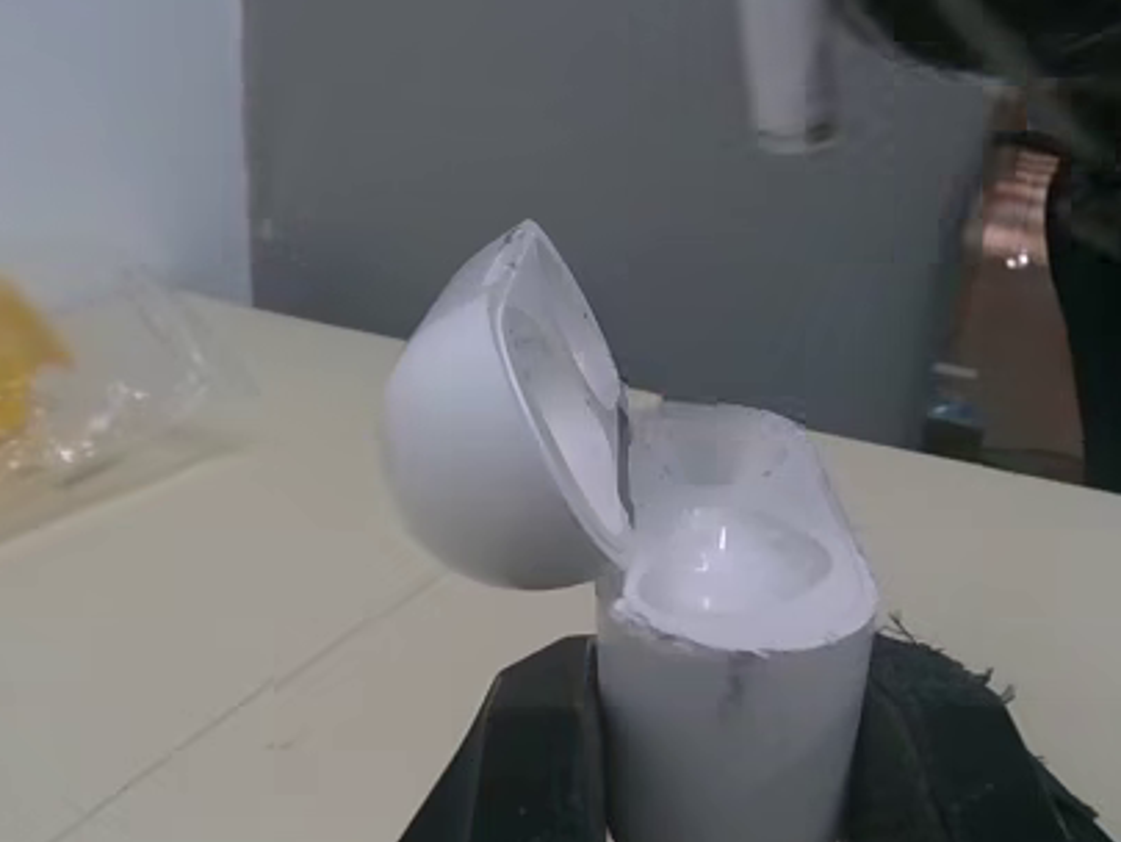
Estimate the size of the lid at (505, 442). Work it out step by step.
Physical span ≈ 2.7 cm
Opposite edges: (496, 243), (512, 586)
Span in pixels = √((512 − 496)² + (586 − 243)²) = 343 px
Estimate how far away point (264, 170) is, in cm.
82.3
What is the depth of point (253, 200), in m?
0.84
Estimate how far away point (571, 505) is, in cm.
7.6
